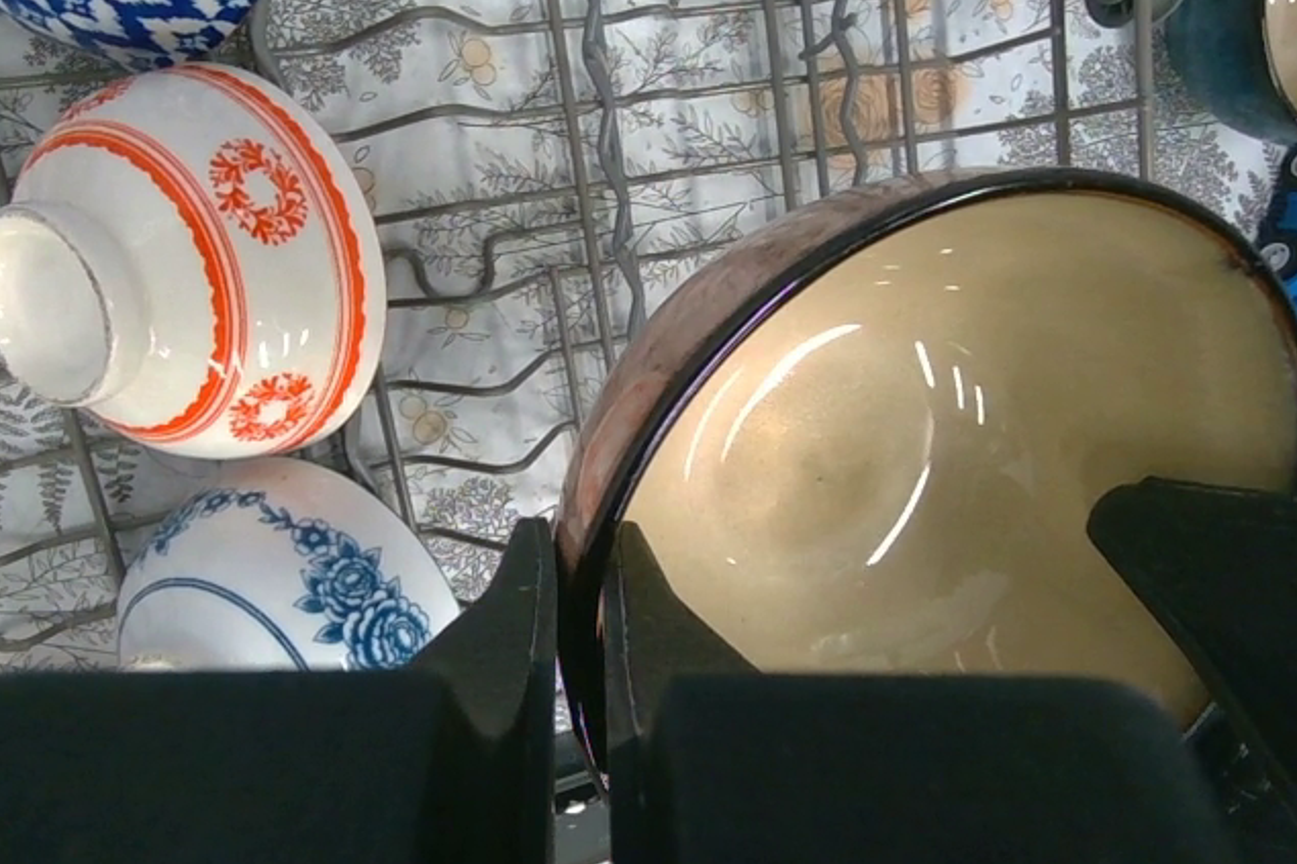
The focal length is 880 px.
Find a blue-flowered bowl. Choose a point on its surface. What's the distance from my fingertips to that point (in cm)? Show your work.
Where the fingertips would meet: at (591, 529), depth ≈ 14.9 cm
Blue-flowered bowl: at (284, 581), depth ≈ 23.5 cm
Ahead = object depth - fingertip depth = 23.5 - 14.9 = 8.6 cm
Right of the fingertips ≈ -8.4 cm
Down from the fingertips ≈ 2.5 cm
Distance = √(ahead² + right² + down²) = √(8.6² + (-8.4)² + 2.5²) = 12.3 cm
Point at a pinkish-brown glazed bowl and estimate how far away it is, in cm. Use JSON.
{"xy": [981, 346], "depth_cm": 17.1}
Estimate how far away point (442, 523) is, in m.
0.337
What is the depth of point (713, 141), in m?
0.341
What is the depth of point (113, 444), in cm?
29.5
